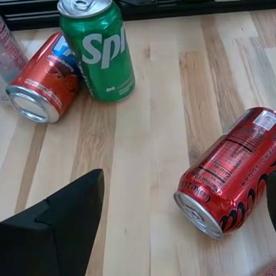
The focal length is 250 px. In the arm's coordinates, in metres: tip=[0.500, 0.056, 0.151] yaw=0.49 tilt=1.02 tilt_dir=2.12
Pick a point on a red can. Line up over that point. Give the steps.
Red can: at (239, 170)
Spot straight below the gripper: (190, 255)
Gap right in the image ≈ 0.044 m
Gap up in the image ≈ 0.050 m
Image right, in the arm's axes = (cos(yaw), sin(yaw)) = (cos(0.49), sin(0.49)) = (0.882, 0.471)
Image up, in the arm's axes = (-sin(yaw), cos(yaw)) = (-0.471, 0.882)
Move = gap right * image right + gap up * image up = 0.044 * (0.882, 0.471) + 0.050 * (-0.471, 0.882) = (0.015, 0.065) m
New position = tip + move = (0.500, 0.056) + (0.015, 0.065) = (0.515, 0.121) m
Length of the move = sqrt(0.015^2 + 0.065^2) = 0.067 m
Lined up already (within 0.02 m)? 0.067 >= 0.02, so no
